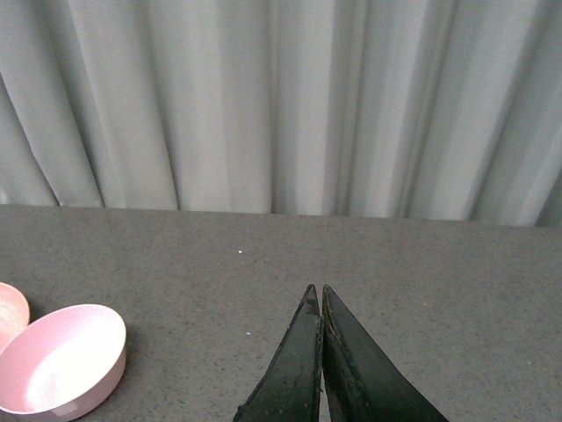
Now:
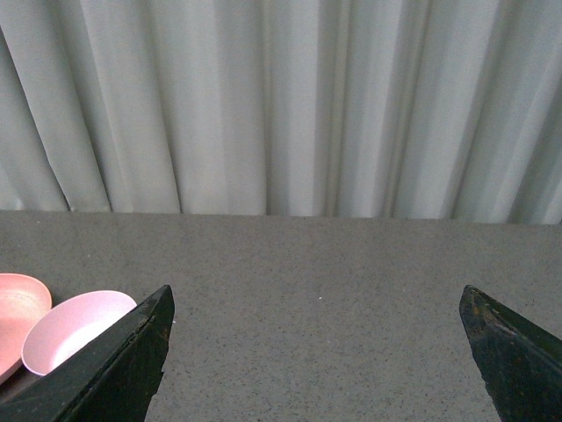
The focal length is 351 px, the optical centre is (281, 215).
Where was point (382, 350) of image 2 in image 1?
hidden
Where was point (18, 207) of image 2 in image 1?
[3, 200]
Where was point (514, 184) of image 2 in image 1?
[546, 183]
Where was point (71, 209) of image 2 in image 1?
[60, 204]
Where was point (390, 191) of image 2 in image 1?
[407, 189]
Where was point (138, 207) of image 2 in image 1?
[132, 203]
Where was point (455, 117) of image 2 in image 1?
[485, 108]
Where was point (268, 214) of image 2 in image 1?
[273, 212]
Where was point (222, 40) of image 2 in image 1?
[224, 18]
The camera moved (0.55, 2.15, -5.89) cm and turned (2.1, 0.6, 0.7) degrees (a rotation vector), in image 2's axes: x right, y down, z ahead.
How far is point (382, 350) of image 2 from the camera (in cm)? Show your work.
In image 1: hidden, so can't triangulate
Estimated depth ≈ 42.6 cm
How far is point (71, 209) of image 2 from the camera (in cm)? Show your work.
In image 1: (60, 204)
Lens distortion: small
Corrected for the turn = (60, 204) rotated by (-2.1, -0.6, -0.7) degrees = (55, 220)
Shift in x = 55 - 71 = -16 px
Pixels from centre = 55 - 281 = -226 px
Depth = (focal length · move right - pixels from centre · move ahead) / shift = (351 · 0.55 - (-226) · (-5.89)) / (-16) = (193.05 - 1331.14) / (-16) = -1138.09 / (-16) = 71.1 cm
